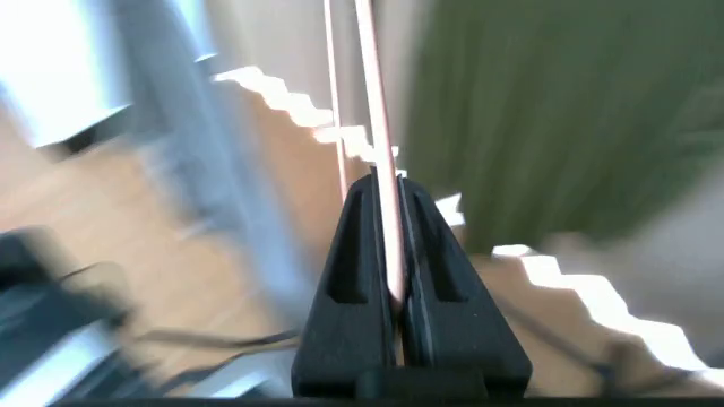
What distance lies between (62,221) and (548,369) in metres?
1.685

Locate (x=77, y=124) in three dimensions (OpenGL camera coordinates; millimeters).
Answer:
(-1205, 340, -1573)

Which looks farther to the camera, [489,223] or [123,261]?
[123,261]

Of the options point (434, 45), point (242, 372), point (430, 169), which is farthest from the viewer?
point (242, 372)

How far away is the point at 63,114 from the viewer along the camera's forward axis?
1.526m

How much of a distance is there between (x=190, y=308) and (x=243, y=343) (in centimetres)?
21.9

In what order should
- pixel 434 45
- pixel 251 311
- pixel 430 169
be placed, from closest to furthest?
pixel 434 45 → pixel 430 169 → pixel 251 311

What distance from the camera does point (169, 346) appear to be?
3.586 feet

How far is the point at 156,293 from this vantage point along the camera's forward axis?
119.2 cm

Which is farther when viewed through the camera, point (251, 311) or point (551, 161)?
point (251, 311)

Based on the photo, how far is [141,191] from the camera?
1420mm

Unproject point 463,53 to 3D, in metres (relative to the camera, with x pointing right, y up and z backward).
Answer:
(0.113, 0.163, -0.401)

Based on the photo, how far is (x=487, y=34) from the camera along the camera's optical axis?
1.256 ft

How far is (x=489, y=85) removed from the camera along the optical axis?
16.74 inches

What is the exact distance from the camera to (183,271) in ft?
4.031

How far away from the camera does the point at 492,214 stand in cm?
62.0

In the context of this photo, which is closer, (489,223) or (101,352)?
(101,352)

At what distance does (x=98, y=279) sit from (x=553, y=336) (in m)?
1.411

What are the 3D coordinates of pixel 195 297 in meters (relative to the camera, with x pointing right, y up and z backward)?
(-0.523, -0.298, -1.175)

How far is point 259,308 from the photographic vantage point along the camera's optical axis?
114.8 centimetres

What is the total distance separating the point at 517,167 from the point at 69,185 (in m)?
1.660

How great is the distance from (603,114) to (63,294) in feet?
2.309

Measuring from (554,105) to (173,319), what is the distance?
1171mm
